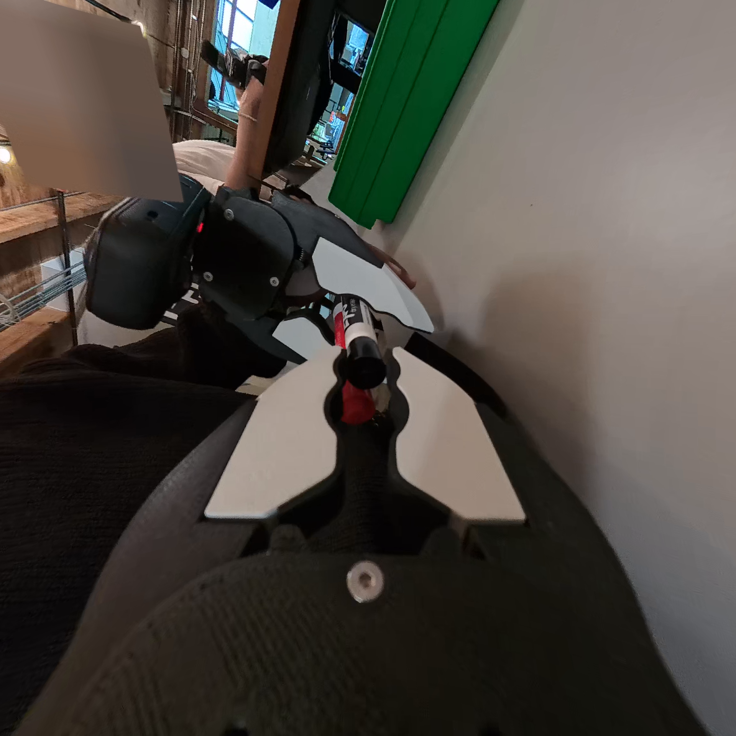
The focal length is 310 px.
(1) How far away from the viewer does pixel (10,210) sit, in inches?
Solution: 113in.
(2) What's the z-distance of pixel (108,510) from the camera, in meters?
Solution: 0.22m.
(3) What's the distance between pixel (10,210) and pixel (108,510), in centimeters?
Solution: 440cm.
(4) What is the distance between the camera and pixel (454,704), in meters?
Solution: 0.04m.
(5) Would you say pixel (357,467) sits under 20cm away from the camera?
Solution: No.
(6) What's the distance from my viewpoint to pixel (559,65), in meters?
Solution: 0.20m.
